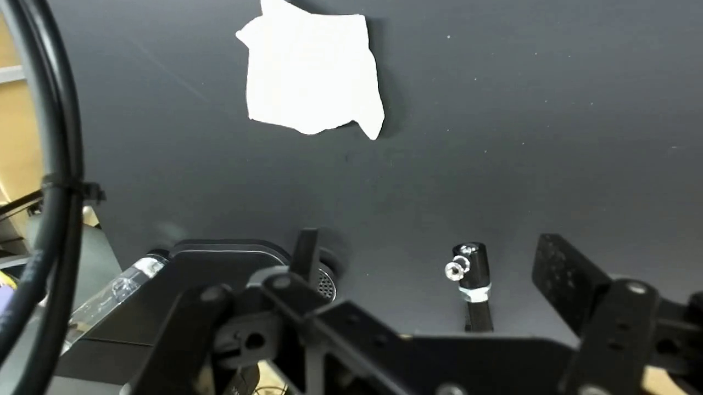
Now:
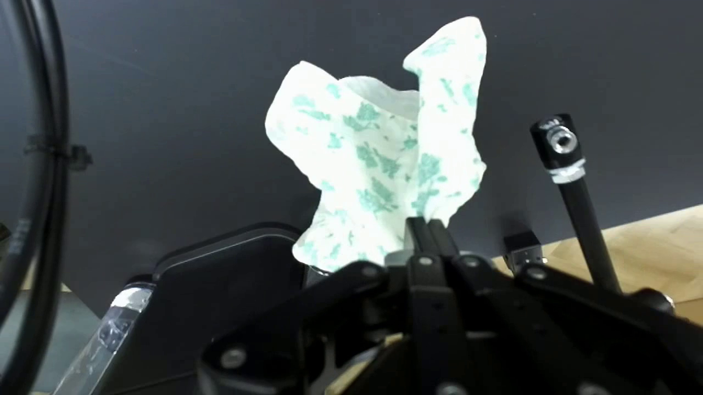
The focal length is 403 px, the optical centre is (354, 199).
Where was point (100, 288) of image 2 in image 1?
[128, 249]
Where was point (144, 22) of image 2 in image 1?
[213, 66]
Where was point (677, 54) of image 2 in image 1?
[655, 213]
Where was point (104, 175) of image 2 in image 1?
[156, 166]
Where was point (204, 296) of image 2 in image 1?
[195, 285]
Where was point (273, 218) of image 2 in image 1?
[273, 239]
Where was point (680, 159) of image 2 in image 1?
hidden
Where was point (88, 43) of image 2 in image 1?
[171, 70]
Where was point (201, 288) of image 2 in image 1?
[197, 277]
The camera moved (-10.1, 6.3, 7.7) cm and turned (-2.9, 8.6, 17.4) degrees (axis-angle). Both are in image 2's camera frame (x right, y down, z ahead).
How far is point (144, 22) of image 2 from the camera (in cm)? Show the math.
In image 1: (213, 66)
Lens distortion: small
Corrected for the turn = (213, 66) rotated by (2.9, -8.6, -17.4) degrees = (98, 95)
Shift in y = 95 − 22 = 73 px
Pixels from centre = 95 − 199 = -104 px
Depth = (focal length × move down − pixels from centre × move ahead) / shift = (403 × 6.3 − (-104) × 7.7) / 73 = (2538.9 − (-800.8)) / 73 = 3339.7 / 73 = 45.7 cm
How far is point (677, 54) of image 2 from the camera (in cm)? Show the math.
In image 1: (655, 213)
Lens distortion: small
Corrected for the turn = (655, 213) rotated by (2.9, -8.6, -17.4) degrees = (560, 118)
Shift in x = 560 − 677 = -117 px
Pixels from centre = 560 − 354 = 206 px
Depth = (focal length × move right − pixels from centre × move ahead) / shift = (403 × (-10.1) − 206 × 7.7) / (-117) = (-4070.3 − 1586.2) / (-117) = -5656.5 / (-117) = 48.3 cm
